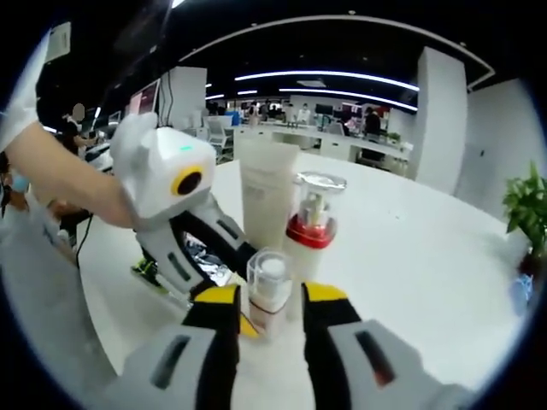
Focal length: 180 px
Quick one: depth of the small bottle at column 268, row 286 (cm)? Answer in a sentence.
From the viewpoint of this photo, the small bottle at column 268, row 286 is 11.0 cm away.
Could you estimate how far the surface at column 425, row 226 is from the camera (cm)? Answer in a sentence.
In camera coordinates, the surface at column 425, row 226 has a depth of 36.5 cm.
Determine the additional camera distance of the surface at column 136, row 263 over the surface at column 187, row 183. Give it in cm. Answer in a sentence.
The surface at column 136, row 263 sits deeper in the scene than the surface at column 187, row 183, by 11.5 cm.
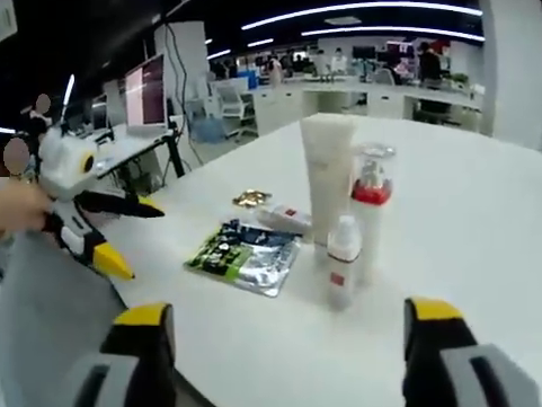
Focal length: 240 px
Quick one: depth of the surface at column 344, row 19 (cm)? Answer in a sentence.
From the viewpoint of this photo, the surface at column 344, row 19 is 402.2 cm away.
Could you estimate how far the small bottle at column 343, row 262 is from the camera (cm)? Answer in a sentence.
In camera coordinates, the small bottle at column 343, row 262 has a depth of 20.5 cm.
Determine the additional camera distance of the surface at column 220, row 129 over the surface at column 295, row 345. Give it in cm. Answer in a sentence.
The surface at column 220, row 129 sits deeper in the scene than the surface at column 295, row 345, by 327.3 cm.
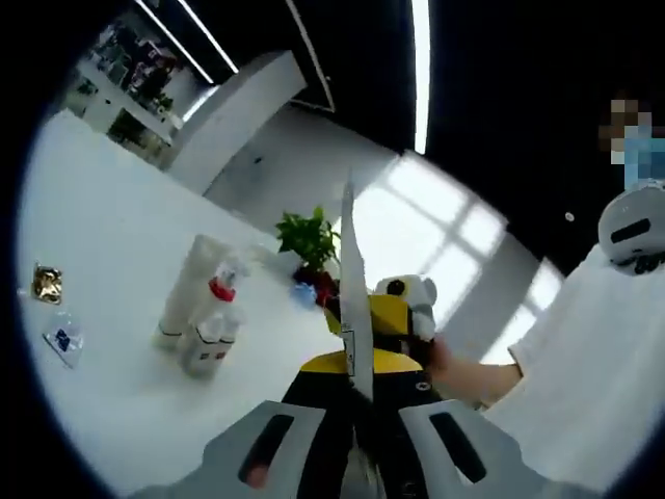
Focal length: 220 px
Quick one: depth of the tall white tube at column 189, row 285 (cm)? Answer in a sentence.
From the viewpoint of this photo, the tall white tube at column 189, row 285 is 20.8 cm away.
Could you estimate how far the surface at column 296, row 197 is from the camera (cm)? Answer in a sentence.
In camera coordinates, the surface at column 296, row 197 has a depth of 265.8 cm.
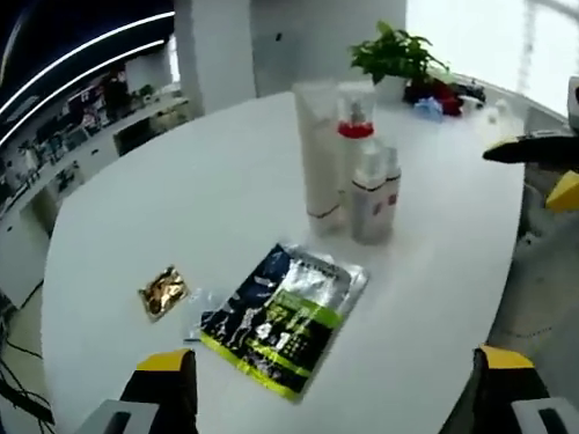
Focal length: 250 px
Quick one: depth of the surface at column 256, row 46 (cm)? Answer in a sentence.
From the viewpoint of this photo, the surface at column 256, row 46 is 283.3 cm away.
Could you estimate how far the round white table at column 165, row 212 is from the camera (cm)? Answer in a sentence.
In camera coordinates, the round white table at column 165, row 212 has a depth of 41.4 cm.
